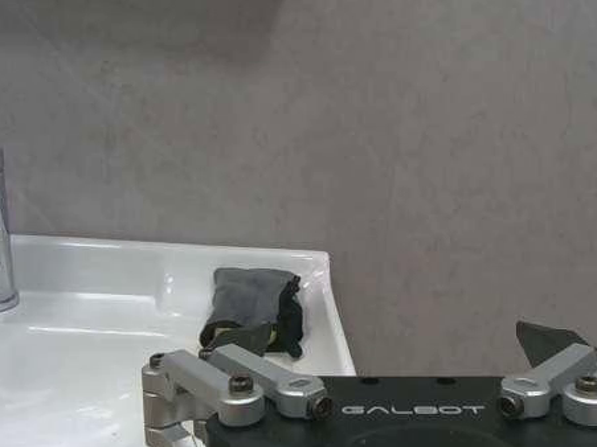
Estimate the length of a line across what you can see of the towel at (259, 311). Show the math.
Physical size ≈ 10.1 cm
Opposite edges: (212, 308), (301, 314)
Size in pixels = √((301 − 212)² + (314 − 308)²) = 89 px
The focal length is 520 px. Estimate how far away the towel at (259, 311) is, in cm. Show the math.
Distance from the camera = focal length × physical size ÷ size in pixels = 520 × 10.1 ÷ 89 = 59.0 cm
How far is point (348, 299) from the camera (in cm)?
77.6
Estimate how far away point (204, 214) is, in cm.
70.2
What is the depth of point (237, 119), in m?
0.682
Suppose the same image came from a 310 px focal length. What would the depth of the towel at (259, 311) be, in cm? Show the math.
Distance from the camera = focal length × physical size ÷ size in pixels = 310 × 10.1 ÷ 89 = 35.2 cm
